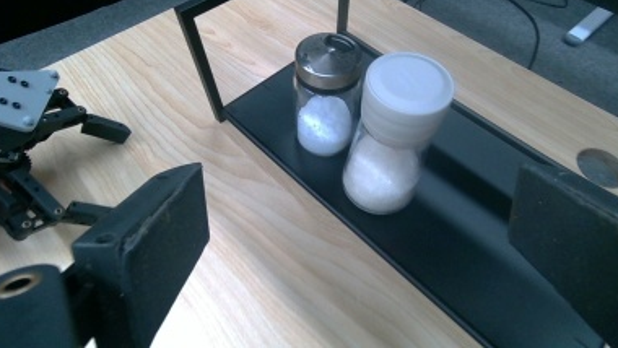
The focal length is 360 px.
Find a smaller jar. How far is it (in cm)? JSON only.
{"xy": [327, 52], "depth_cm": 28.3}
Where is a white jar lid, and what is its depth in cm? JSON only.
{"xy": [409, 91], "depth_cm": 21.6}
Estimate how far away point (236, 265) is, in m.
0.30
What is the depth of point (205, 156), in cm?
36.2
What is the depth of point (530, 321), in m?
0.27
